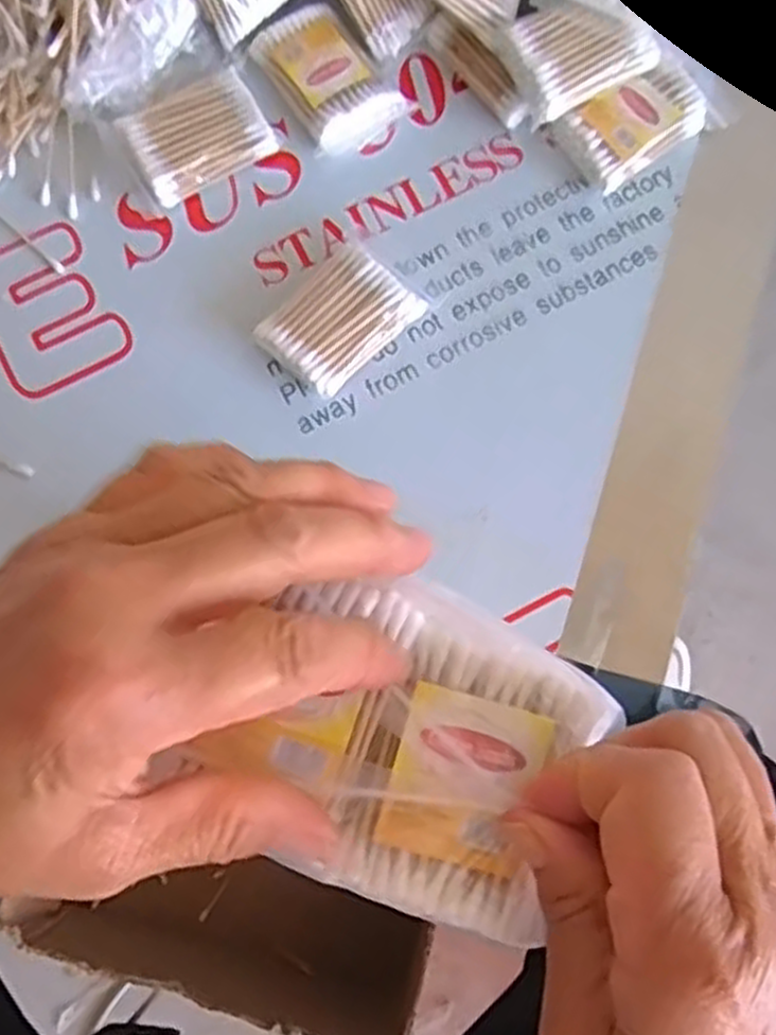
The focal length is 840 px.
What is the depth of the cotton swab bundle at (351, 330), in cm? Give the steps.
Opposite edges: (287, 371), (390, 270)
Actual span: about 7.8 cm
Span in pixels = sqrt((390 - 287)^2 + (371 - 270)^2) = 144 px
Depth = focal length * actual span / span in pixels = 840 * 7.8 / 144 = 45.5 cm
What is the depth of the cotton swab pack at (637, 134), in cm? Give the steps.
Opposite edges: (572, 166), (695, 82)
Actual span: about 8.3 cm
Span in pixels = sqrt((695 - 572)^2 + (166 - 82)^2) = 149 px
Depth = focal length * actual span / span in pixels = 840 * 8.3 / 149 = 46.8 cm
